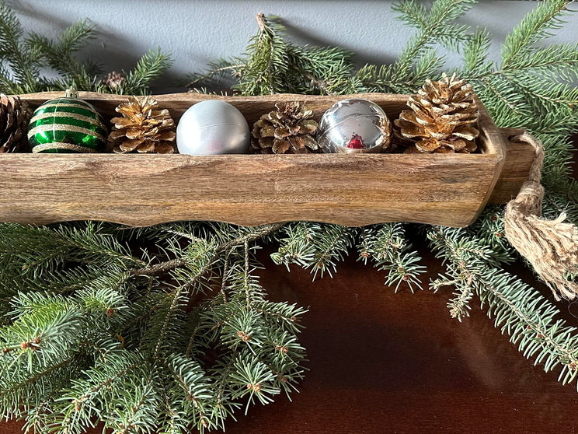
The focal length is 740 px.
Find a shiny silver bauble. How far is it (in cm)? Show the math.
Pixel: (354, 127)
Opposite edges: (318, 130), (390, 125)
Size in the image = √((390 - 318)² + (130 - 125)²) = 72 px
True size ≈ 5.8 cm
Distance from the camera = focal length · true size / size in the image = 740 · 5.8 / 72 = 59.6 cm
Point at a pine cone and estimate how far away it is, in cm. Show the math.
Pixel: (440, 118)
Opposite edges: (405, 150), (473, 92)
Size in the image = √((473 - 405)² + (150 - 92)²) = 89 px
True size ≈ 7.3 cm
Distance from the camera = focal length · true size / size in the image = 740 · 7.3 / 89 = 60.7 cm
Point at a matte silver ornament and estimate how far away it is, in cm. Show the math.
Pixel: (213, 130)
Opposite edges: (176, 130), (249, 130)
Size in the image = 249 - 176 = 73 px
True size ≈ 6.0 cm
Distance from the camera = focal length · true size / size in the image = 740 · 6.0 / 73 = 60.8 cm
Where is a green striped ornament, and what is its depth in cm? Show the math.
Pixel: (67, 127)
Opposite edges: (28, 127), (106, 130)
Size in the image = √((106 - 28)² + (130 - 127)²) = 78 px
True size ≈ 6.6 cm
Distance from the camera = focal length · true size / size in the image = 740 · 6.6 / 78 = 62.6 cm
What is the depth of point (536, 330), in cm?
55.0
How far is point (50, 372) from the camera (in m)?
0.51
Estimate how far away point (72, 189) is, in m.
0.60
